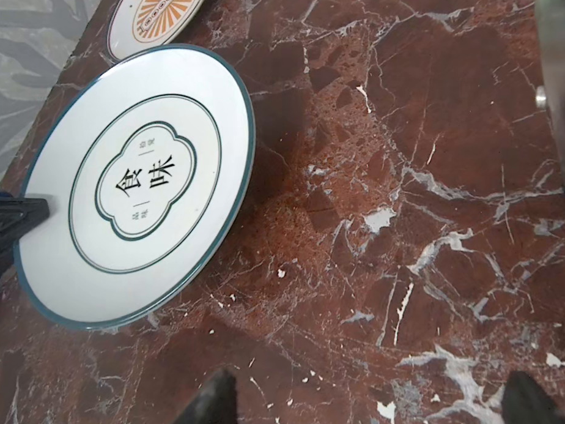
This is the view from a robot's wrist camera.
If I'm looking through this camera, how far away is the point at (315,29) (inches)? Just the number.
13.9
Which is farther from the spot the photo was taken from, the point at (401,19) or the point at (543,282)?
point at (401,19)
How far are the point at (401,19) and the point at (528,24) from each other (inches)? Just the number.
3.8
